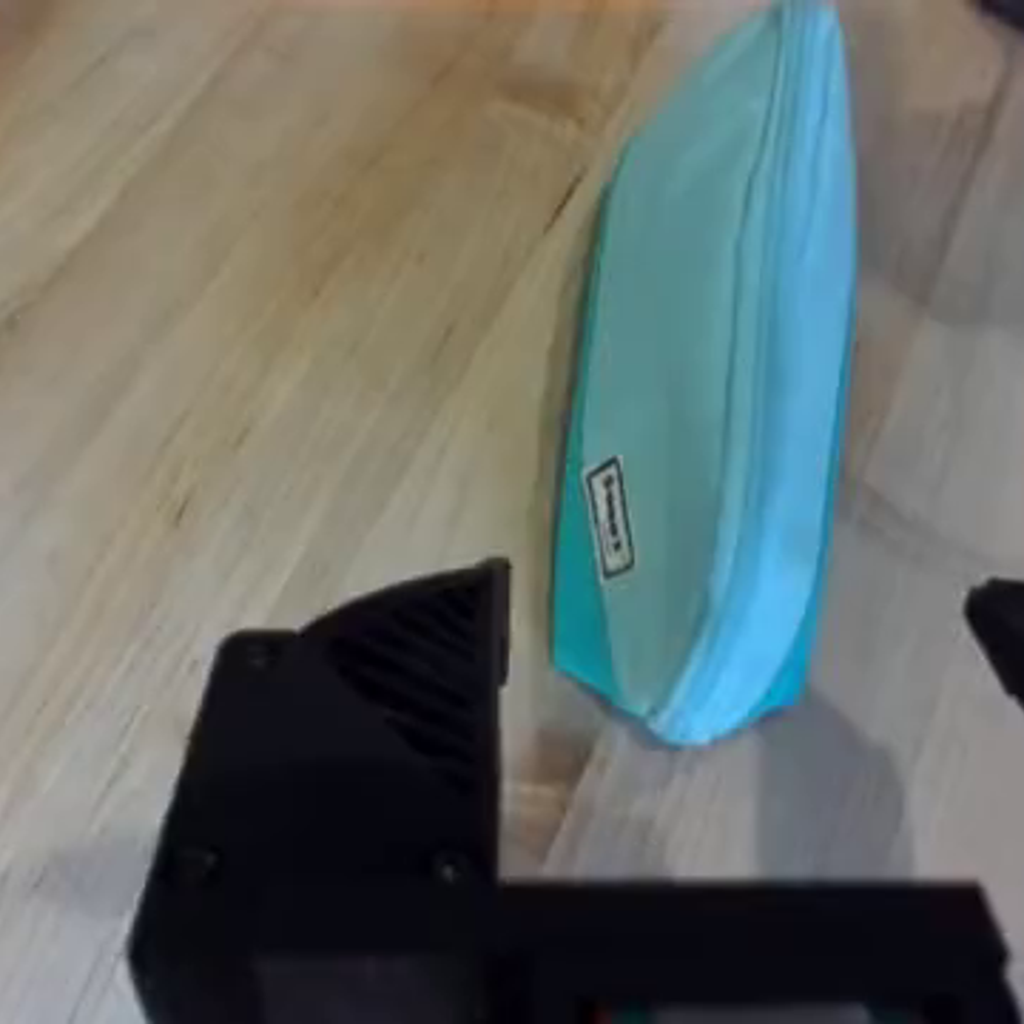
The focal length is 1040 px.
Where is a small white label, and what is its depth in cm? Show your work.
Location: (607, 493)
Edge pixels: (600, 463), (619, 573)
Span in the image = sqrt((619 - 600)**2 + (573 - 463)**2) = 112 px
Physical span ~ 3.3 cm
Depth = focal length * physical span / span in the image = 1040 * 3.3 / 112 = 30.6 cm
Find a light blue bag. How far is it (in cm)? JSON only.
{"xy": [712, 359], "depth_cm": 26.1}
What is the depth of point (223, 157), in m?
0.37
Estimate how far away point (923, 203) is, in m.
0.40
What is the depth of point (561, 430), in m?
0.34
